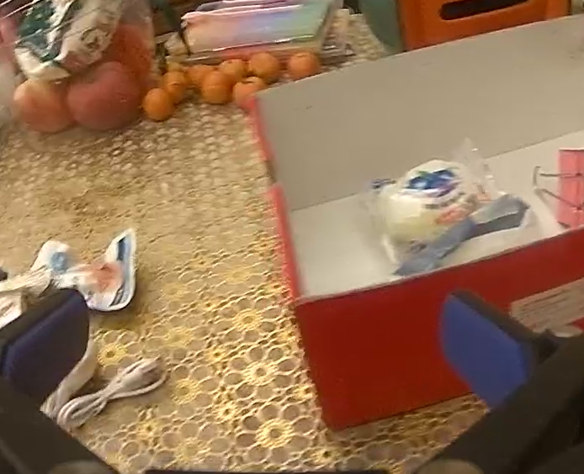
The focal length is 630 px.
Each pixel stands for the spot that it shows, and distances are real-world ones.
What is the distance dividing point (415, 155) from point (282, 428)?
236mm

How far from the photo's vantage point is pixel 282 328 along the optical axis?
0.41 metres

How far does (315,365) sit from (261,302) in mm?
138

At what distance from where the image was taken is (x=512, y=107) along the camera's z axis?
0.46m

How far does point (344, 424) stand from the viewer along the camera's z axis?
333mm

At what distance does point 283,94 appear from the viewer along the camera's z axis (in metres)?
0.43

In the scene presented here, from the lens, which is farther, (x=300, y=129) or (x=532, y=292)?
(x=300, y=129)

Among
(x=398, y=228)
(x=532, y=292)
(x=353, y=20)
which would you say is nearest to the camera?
(x=532, y=292)

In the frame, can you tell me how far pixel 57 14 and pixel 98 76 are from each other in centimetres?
8.3

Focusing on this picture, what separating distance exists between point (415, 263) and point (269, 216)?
0.19m

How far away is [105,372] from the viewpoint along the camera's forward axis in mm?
403

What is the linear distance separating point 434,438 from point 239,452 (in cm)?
10.8

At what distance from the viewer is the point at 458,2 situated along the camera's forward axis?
530mm

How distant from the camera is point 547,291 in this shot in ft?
0.94

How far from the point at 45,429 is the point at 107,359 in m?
0.37

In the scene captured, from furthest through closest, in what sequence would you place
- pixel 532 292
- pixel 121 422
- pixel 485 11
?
1. pixel 485 11
2. pixel 121 422
3. pixel 532 292

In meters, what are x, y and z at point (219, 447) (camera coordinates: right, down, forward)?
(-0.040, 0.122, 0.345)

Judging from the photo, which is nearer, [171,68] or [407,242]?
[407,242]

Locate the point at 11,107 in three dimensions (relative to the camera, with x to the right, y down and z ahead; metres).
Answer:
(-0.329, -0.145, 0.671)

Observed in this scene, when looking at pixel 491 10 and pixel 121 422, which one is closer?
pixel 121 422

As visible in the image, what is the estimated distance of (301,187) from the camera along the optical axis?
1.571ft

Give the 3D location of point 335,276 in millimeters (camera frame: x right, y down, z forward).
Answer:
(30, 28, 430)

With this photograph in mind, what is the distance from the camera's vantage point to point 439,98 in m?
0.45
